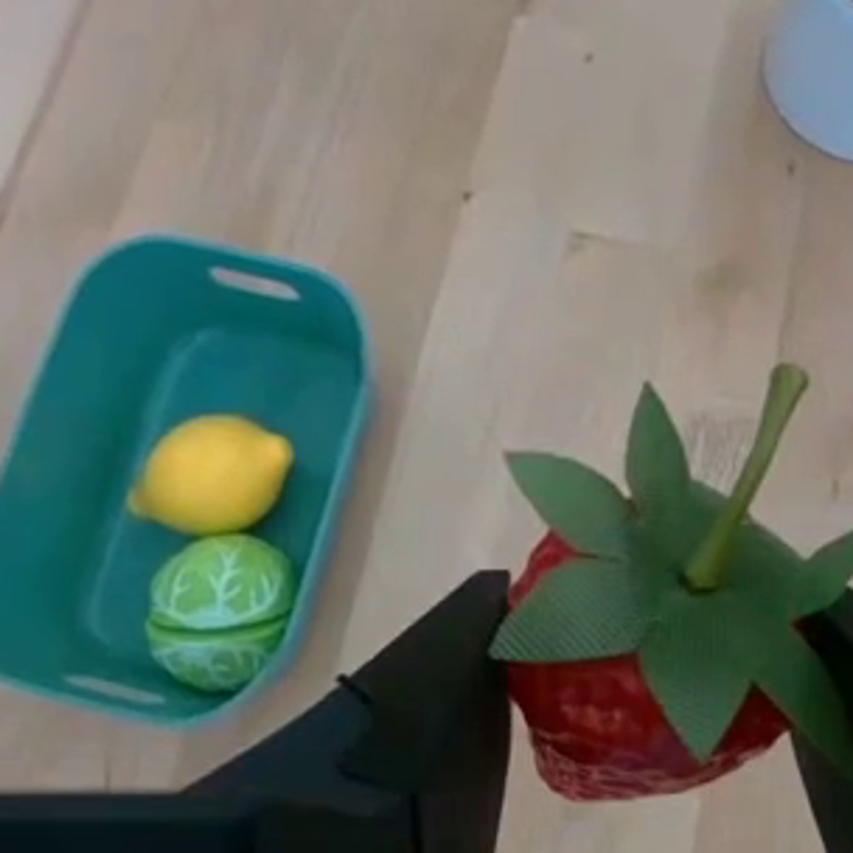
In camera coordinates, the green stalk at pixel <700, 571> has a depth of 0.086 m.
Edge to edge, the green ball at pixel <225, 585> spans 0.043 m.
From the lens, the small red strawberry at pixel <669, 672> is about 0.082 m away.
